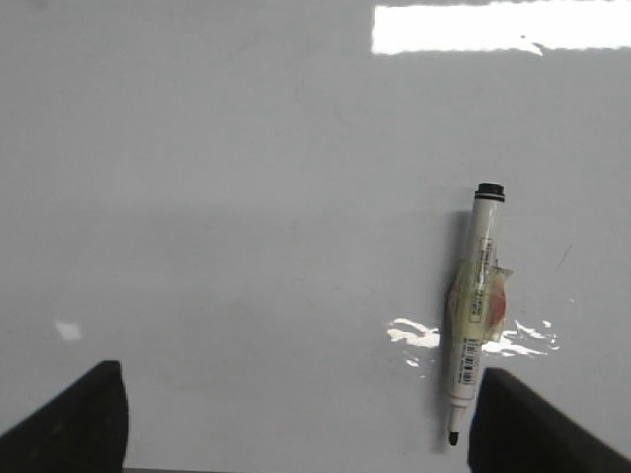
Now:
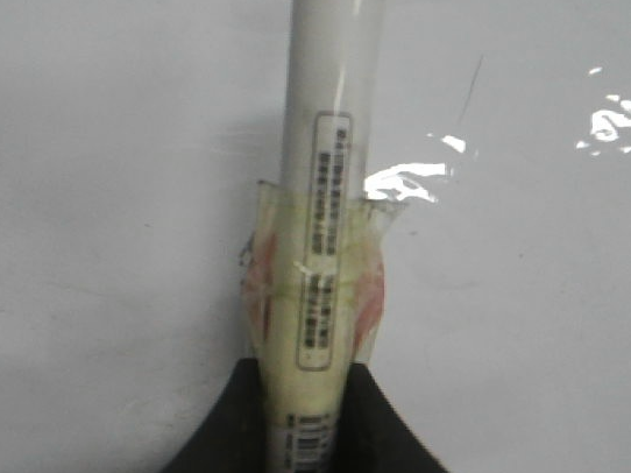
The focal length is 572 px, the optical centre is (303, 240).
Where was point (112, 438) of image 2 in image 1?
[362, 363]
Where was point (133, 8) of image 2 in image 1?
[427, 195]
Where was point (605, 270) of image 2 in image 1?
[609, 365]
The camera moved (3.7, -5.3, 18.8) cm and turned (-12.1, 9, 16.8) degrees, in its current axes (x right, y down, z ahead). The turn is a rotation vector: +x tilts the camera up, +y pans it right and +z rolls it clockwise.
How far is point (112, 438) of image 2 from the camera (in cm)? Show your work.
In image 1: (362, 363)
Lens distortion: small
Without the rotation = (362, 363) rotated by (12.1, -9, -16.8) degrees = (287, 233)
Shift in y = 233 - 438 = -205 px
Pixels from centre = 233 - 240 = -7 px
Depth = (focal length × move down - pixels from centre × move ahead) / shift = (572 × (-5.3) - (-7) × 18.8) / (-205) = (-3031.6 - (-131.6)) / (-205) = -2900 / (-205) = 14.1 cm
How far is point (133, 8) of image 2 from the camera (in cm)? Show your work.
In image 1: (427, 195)
Lens distortion: small
Without the rotation = (427, 195) rotated by (12.1, -9, -16.8) degrees = (303, 51)
Shift in x = 303 - 133 = 170 px
Pixels from centre = 303 - 303 = 0 px
Depth = (focal length × move right - pixels from centre × move ahead) / shift = (572 × 3.7 - 0 × 18.8) / 170 = (2116.4 - 0) / 170 = 2116.4 / 170 = 12.4 cm
